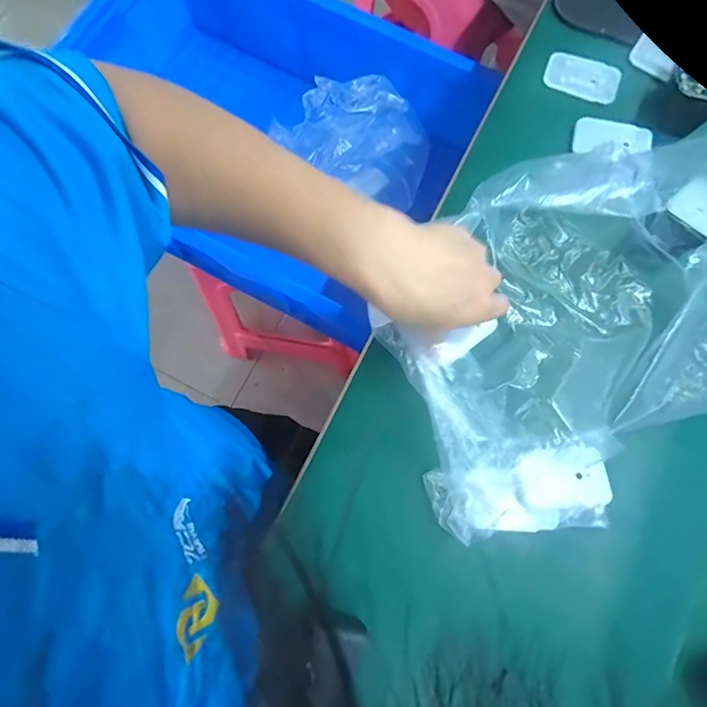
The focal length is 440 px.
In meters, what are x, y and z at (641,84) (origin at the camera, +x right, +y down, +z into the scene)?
(0.274, -0.256, 0.418)

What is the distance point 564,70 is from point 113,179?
43.2 centimetres

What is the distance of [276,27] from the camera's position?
68.9 centimetres

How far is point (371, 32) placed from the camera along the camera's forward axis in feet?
2.058

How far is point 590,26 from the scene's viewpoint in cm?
43.6

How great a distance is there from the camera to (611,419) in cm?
34.5

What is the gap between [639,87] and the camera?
0.419 metres

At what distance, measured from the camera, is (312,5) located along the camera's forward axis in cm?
63.0

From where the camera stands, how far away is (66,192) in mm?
181

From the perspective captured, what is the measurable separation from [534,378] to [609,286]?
12.6cm

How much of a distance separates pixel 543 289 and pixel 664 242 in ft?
0.322

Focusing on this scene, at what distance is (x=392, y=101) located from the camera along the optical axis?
0.540 meters

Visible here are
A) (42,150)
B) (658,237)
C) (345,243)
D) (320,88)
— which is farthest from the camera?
(320,88)

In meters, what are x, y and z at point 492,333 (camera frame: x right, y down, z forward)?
(0.115, -0.016, 0.364)

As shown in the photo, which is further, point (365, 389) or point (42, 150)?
point (365, 389)

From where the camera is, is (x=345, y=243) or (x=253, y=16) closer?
(x=345, y=243)

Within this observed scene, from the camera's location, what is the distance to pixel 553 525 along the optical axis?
1.088 feet

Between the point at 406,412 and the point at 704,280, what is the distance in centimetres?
25.6

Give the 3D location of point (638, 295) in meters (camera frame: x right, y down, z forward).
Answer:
(0.244, -0.050, 0.376)

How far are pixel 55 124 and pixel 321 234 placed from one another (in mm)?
124

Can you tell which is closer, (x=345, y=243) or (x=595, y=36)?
(x=345, y=243)

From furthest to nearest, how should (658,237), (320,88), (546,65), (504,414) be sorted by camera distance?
(320,88), (546,65), (658,237), (504,414)

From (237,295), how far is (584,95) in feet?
2.545
